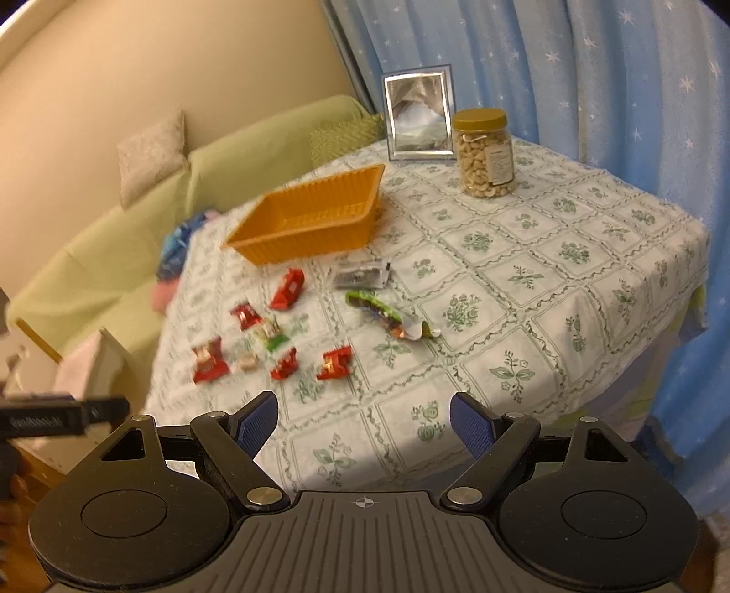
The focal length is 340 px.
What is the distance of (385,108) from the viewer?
67.9cm

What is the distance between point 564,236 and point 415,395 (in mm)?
297

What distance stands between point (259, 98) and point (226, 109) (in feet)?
0.638

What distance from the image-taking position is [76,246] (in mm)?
1431

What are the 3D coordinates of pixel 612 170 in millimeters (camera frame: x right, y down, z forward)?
(510, -299, 520)

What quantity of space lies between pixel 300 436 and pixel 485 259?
11.83 inches

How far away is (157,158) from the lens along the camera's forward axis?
136.9 centimetres

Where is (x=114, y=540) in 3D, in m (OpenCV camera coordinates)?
(-0.041, 0.037, 0.035)

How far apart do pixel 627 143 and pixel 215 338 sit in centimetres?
83.0

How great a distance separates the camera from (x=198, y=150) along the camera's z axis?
144.5 cm

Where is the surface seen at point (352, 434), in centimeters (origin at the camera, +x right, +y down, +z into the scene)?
(-1.1, 10.6, 29.2)

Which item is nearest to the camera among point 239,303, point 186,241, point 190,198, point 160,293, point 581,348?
point 581,348

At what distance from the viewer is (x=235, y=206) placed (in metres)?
1.577

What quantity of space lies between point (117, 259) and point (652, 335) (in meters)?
2.154

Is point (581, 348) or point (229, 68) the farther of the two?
point (229, 68)

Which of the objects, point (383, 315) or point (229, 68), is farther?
point (229, 68)

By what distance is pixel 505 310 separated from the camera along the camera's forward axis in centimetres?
33.4

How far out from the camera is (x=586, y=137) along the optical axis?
0.521 meters

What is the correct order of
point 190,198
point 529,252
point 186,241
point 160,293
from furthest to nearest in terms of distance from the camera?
point 190,198 → point 186,241 → point 160,293 → point 529,252

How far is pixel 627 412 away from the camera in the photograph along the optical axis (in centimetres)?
51.1

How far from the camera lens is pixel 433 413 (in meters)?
0.285

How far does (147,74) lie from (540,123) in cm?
197.0

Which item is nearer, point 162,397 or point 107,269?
point 162,397
